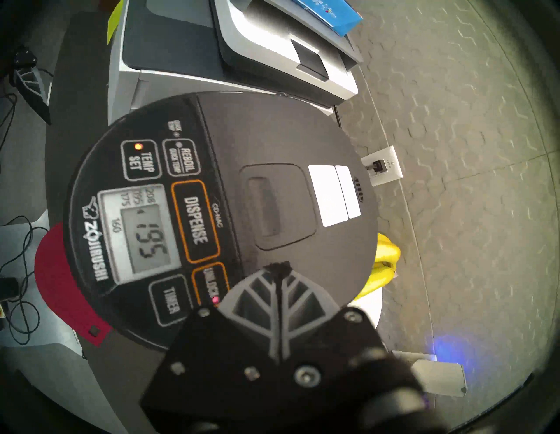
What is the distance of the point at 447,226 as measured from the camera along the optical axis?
39.7cm

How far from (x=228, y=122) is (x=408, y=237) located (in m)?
0.472

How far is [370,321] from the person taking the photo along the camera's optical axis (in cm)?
7.0

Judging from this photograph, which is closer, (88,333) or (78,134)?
(88,333)

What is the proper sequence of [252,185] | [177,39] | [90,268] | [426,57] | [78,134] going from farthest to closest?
1. [426,57]
2. [78,134]
3. [177,39]
4. [252,185]
5. [90,268]

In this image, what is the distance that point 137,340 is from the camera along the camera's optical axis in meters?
0.088

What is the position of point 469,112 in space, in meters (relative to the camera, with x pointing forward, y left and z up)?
(0.329, -0.363, 0.189)

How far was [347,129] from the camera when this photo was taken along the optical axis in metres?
0.522

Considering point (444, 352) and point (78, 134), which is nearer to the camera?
point (78, 134)

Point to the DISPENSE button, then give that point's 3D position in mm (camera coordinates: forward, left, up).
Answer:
(197, 220), at (113, 43, -4)

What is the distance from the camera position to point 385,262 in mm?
420

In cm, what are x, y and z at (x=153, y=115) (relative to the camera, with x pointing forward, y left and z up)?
(11.4, 7.1, 5.6)

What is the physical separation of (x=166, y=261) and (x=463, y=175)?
1.636 feet

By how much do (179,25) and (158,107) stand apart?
0.239 metres

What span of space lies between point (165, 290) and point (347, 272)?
152 millimetres

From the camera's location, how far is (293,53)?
0.858 ft

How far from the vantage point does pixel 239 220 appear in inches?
5.00

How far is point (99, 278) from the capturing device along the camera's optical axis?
3.29 inches
